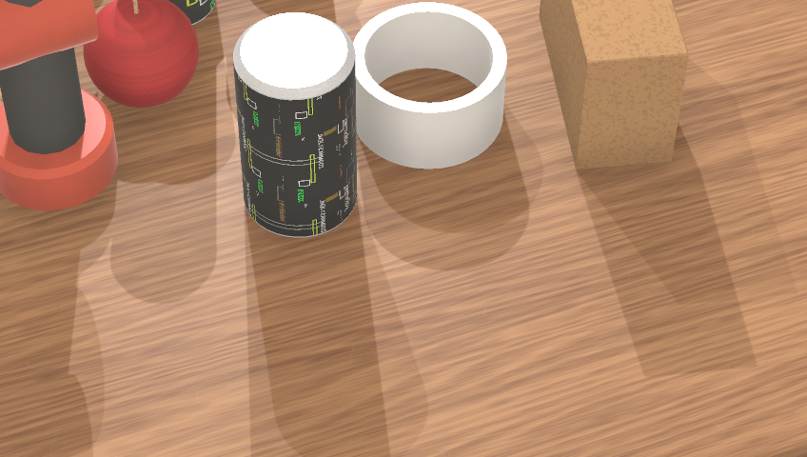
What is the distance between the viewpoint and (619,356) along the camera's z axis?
1106 millimetres

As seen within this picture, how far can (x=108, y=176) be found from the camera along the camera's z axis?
1.175 metres

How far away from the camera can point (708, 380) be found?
1.096 meters

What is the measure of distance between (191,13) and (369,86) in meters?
0.152

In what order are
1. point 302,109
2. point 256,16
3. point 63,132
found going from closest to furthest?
1. point 302,109
2. point 63,132
3. point 256,16

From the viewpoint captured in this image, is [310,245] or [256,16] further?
[256,16]

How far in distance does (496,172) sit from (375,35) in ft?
0.360

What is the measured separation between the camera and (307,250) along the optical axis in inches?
45.39

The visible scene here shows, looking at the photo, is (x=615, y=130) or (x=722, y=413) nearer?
(x=722, y=413)

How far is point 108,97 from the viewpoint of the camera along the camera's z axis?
3.969 feet

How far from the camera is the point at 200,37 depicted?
4.149 ft

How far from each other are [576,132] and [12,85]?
0.325 metres

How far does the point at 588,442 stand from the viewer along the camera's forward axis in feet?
3.508

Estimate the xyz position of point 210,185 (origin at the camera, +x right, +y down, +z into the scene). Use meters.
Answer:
(-0.113, -0.025, 1.185)

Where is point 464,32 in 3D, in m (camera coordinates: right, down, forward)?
(0.037, -0.118, 1.216)

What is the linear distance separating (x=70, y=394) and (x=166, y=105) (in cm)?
21.9

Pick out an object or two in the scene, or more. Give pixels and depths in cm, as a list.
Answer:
- box (617, 77): 113.8 cm

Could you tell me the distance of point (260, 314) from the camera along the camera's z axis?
44.20 inches
